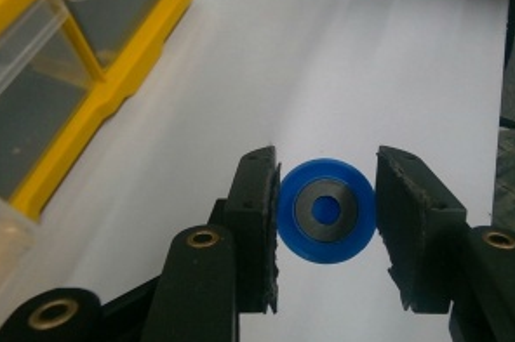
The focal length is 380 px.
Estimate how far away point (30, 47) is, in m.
0.199
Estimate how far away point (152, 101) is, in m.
0.304
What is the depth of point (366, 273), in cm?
24.6
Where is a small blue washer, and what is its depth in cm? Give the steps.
Location: (326, 217)
Opposite edges: (326, 158), (326, 263)
Apparent span = 263 - 158 = 105 px
Real span: about 2.4 cm
Depth = focal length * real span / apparent span = 380 * 2.4 / 105 = 8.7 cm
